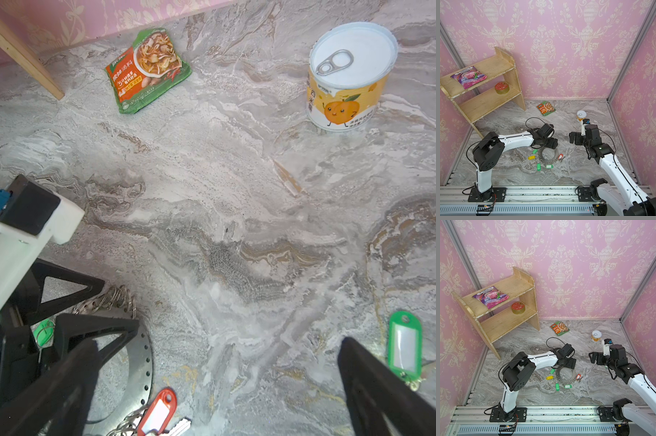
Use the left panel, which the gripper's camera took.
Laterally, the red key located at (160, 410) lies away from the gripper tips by 2.0 inches left.
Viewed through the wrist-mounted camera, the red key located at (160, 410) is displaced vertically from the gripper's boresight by 6.9 inches down.
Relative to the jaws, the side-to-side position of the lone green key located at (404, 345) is 6.0 inches right.
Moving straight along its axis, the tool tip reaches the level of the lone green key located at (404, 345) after 2.7 inches.
